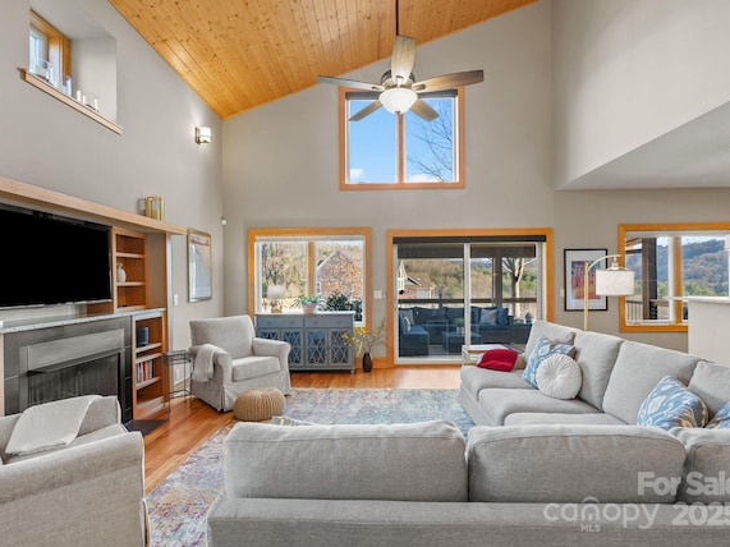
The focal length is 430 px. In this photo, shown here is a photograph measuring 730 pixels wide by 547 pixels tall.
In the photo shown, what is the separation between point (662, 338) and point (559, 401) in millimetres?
4338

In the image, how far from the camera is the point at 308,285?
6.37 m

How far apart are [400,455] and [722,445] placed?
2.67 ft

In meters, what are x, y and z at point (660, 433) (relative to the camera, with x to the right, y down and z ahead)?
(0.77, 0.42, 1.13)

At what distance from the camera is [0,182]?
2.28 m

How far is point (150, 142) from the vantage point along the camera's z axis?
173 inches

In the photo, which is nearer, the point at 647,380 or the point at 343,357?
the point at 647,380

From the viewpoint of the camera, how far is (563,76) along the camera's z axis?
18.8 ft

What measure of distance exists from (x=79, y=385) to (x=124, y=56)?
2919mm

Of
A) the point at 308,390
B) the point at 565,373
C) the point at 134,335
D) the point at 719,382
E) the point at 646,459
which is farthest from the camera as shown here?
the point at 308,390

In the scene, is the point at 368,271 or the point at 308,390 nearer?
the point at 308,390

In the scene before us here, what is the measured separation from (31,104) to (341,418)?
338 cm

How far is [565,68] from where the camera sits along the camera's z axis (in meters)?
5.65

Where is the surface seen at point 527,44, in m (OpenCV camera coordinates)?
(2.32, -3.28, 6.15)

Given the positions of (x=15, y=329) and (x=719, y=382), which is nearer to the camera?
(x=719, y=382)

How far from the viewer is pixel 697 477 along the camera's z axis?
3.58 ft

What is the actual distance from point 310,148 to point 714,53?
4.63m

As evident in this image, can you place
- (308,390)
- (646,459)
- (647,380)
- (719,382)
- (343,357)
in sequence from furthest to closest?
(343,357)
(308,390)
(647,380)
(719,382)
(646,459)

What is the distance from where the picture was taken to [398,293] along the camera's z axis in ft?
20.8

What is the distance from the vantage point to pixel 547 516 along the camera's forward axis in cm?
103

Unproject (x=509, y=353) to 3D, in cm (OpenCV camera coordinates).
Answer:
(131, 72, 390)

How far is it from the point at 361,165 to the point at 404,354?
114 inches

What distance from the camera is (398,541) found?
1015 mm
